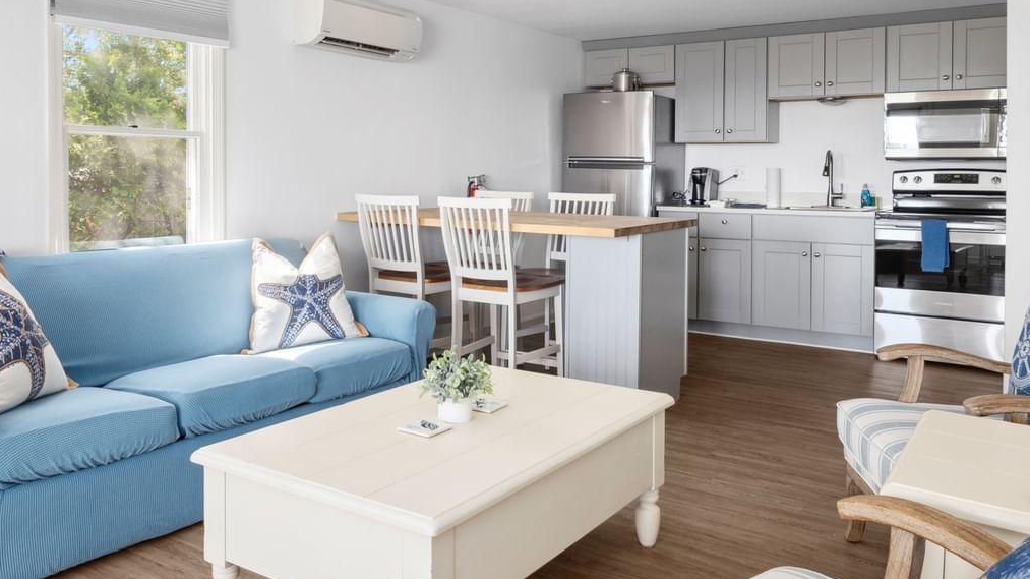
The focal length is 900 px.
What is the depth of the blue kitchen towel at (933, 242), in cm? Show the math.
Edge pixels: (935, 218), (935, 273)
Actual size ≈ 34.1 cm
Size in pixels = 273 - 218 = 55 px
Depth = focal length · actual size / size in pixels = 900 · 34.1 / 55 = 558.0 cm
